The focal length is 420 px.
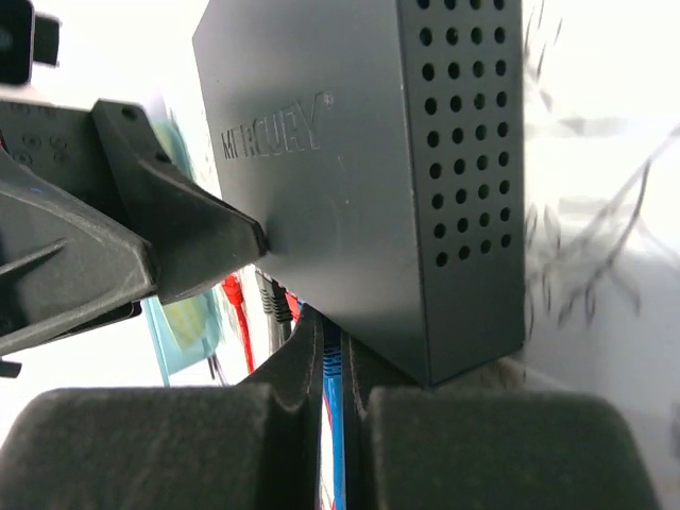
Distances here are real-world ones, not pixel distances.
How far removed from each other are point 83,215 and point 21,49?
12.4cm

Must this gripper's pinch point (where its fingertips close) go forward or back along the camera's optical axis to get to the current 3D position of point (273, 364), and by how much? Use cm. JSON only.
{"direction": "back", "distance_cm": 5.9}

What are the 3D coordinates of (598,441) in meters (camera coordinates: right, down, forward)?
(0.020, 0.014, 0.031)

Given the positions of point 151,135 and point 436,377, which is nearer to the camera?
point 436,377

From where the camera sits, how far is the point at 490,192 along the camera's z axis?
2.92 inches

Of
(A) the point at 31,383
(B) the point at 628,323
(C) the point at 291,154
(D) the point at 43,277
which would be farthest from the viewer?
(A) the point at 31,383

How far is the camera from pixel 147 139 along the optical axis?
0.193m

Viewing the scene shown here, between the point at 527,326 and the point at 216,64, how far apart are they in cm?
13.6

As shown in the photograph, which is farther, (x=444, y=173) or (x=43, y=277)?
(x=43, y=277)

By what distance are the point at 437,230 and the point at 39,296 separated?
134 mm

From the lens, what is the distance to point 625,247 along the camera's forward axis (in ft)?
0.207

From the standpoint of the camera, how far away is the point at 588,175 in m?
0.066

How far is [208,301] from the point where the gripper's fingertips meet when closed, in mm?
455

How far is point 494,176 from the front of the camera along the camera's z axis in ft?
0.242

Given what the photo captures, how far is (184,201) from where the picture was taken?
0.162 m

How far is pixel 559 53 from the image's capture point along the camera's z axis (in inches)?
2.56

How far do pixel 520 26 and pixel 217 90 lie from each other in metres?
0.119

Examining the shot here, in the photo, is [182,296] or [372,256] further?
[182,296]

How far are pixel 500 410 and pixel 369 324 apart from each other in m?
0.061

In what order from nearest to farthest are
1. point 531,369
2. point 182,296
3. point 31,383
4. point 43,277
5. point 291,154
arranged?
point 531,369 < point 291,154 < point 43,277 < point 182,296 < point 31,383

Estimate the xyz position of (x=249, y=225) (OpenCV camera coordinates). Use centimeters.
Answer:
(-3.2, -1.2, 14.6)

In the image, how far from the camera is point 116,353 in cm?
69.3

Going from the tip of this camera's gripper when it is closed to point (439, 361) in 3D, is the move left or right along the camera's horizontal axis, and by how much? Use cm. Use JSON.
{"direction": "right", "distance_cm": 2.0}

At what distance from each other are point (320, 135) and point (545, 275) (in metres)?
0.055

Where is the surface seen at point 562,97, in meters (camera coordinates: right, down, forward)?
(0.036, -0.026, 0.066)

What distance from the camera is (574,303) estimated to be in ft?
0.240

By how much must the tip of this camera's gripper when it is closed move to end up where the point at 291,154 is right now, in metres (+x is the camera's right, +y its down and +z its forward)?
(-0.011, -0.047, -0.039)
